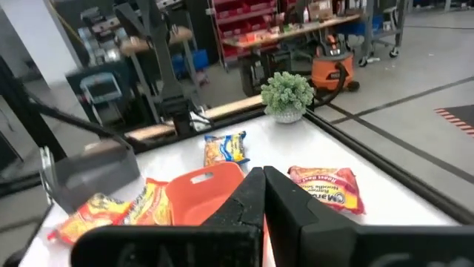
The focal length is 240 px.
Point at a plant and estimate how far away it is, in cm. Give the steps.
Location: (288, 94)
Opposite edges: (270, 116), (301, 75)
Span in pixels = √((301 − 270)² + (116 − 75)²) = 51 px
True span ≈ 13.8 cm
Depth = focal length × true span ÷ span in pixels = 240 × 13.8 ÷ 51 = 64.9 cm
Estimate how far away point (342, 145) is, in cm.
57.1
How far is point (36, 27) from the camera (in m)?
3.778
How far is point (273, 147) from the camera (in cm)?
62.2
